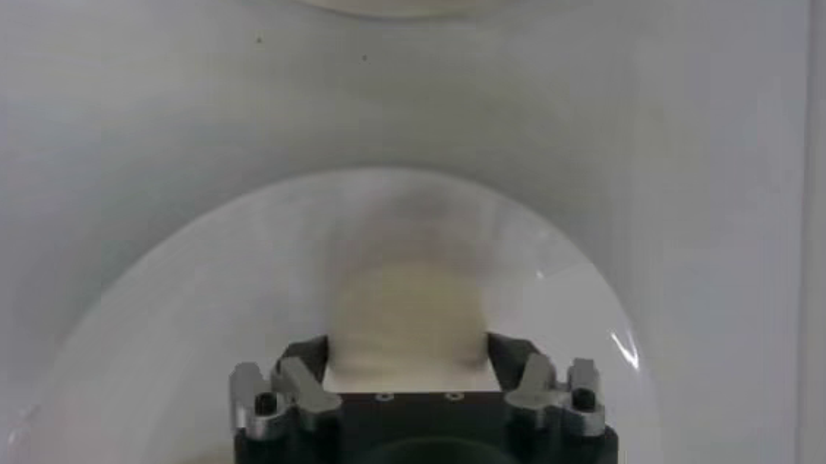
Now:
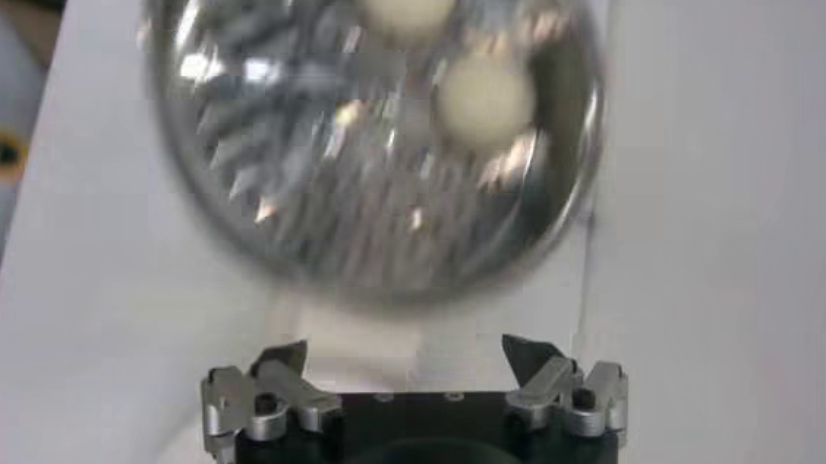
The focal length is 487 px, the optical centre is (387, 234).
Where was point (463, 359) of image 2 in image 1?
[633, 166]
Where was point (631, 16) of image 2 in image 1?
out of view
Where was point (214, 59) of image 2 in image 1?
out of view
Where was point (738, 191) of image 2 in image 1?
out of view
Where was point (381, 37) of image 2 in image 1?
out of view
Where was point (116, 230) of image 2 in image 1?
out of view
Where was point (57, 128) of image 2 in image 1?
out of view
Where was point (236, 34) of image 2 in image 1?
out of view
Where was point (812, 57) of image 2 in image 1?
out of view
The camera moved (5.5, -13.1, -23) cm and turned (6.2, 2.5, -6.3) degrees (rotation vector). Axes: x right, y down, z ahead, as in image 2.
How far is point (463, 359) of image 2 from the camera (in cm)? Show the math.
In image 1: (633, 166)
Lens distortion: small
Without the rotation = (633, 166) rotated by (-6.2, -2.5, 6.3) degrees = (608, 245)
Shift in x = 608 - 463 = 145 px
Pixels from centre = 608 - 387 = 221 px
Depth = (focal length × move right - pixels from centre × move ahead) / shift = (487 × 5.5 - 221 × (-23)) / 145 = (2678.5 - (-5083)) / 145 = 7761.5 / 145 = 53.5 cm
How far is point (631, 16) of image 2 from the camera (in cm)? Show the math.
In image 1: out of view, so can't triangulate
Depth ≈ 61.3 cm
